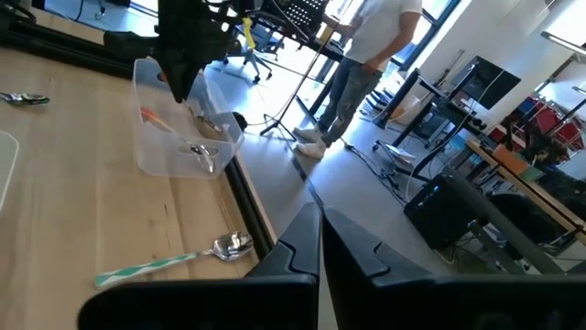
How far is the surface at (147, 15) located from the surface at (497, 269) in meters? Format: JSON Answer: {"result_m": 4.34}
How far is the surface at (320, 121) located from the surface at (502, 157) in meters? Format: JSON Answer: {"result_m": 1.61}
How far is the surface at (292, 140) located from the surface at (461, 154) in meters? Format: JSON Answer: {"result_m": 1.61}
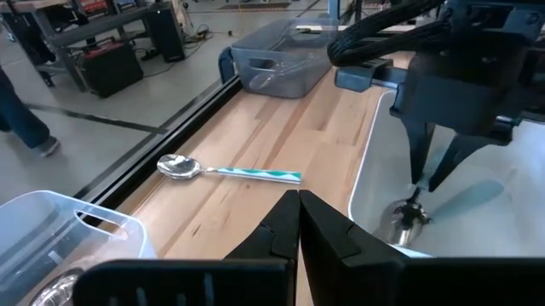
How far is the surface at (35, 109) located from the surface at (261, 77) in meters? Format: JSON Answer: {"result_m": 3.20}
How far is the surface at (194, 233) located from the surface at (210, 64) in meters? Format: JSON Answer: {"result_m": 3.12}
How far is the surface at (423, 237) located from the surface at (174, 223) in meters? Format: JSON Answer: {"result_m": 0.24}
